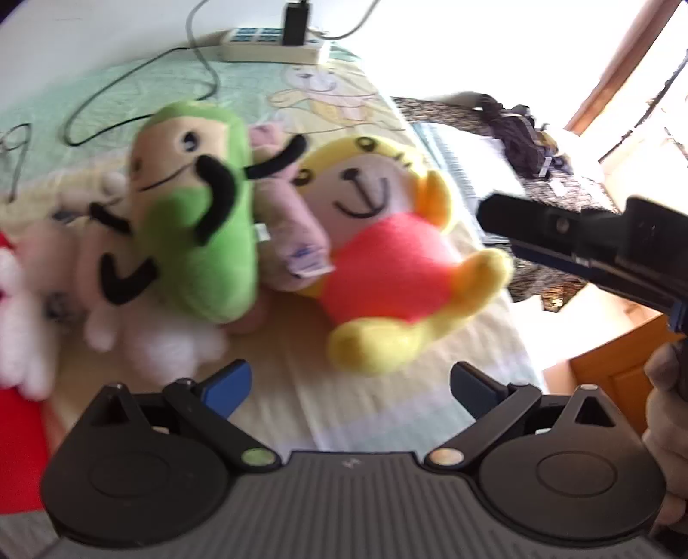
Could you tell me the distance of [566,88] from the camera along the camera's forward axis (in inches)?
27.57

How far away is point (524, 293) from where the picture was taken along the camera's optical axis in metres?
0.654

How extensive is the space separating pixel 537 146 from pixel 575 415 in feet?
2.487

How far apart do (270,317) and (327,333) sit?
4.2 cm

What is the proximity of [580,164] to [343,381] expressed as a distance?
39.43 inches

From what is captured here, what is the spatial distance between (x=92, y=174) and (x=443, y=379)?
37.8 cm

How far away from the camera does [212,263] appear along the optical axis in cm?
12.7

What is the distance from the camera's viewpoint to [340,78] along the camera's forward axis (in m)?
0.393

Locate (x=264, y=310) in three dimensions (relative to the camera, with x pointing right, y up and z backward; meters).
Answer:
(-0.061, -0.017, -0.211)

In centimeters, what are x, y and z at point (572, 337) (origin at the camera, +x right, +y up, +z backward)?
(112.1, -26.7, -135.2)

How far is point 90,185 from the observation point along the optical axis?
221 mm

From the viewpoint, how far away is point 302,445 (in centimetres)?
18.5

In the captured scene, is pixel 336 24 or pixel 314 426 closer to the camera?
pixel 314 426

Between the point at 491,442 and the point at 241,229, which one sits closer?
the point at 491,442

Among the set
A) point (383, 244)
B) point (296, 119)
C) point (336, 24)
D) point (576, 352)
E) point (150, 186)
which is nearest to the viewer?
point (150, 186)

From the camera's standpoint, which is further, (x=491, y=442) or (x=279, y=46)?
(x=279, y=46)

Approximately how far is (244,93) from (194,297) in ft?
1.059

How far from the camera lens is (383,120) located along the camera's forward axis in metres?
0.363

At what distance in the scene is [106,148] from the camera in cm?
24.4

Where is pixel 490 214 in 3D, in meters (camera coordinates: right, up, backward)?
(0.055, 0.029, -0.118)

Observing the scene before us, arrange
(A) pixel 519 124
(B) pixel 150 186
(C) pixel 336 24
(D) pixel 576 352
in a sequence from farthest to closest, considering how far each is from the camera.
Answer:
(D) pixel 576 352
(A) pixel 519 124
(C) pixel 336 24
(B) pixel 150 186

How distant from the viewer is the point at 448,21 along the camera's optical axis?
471mm
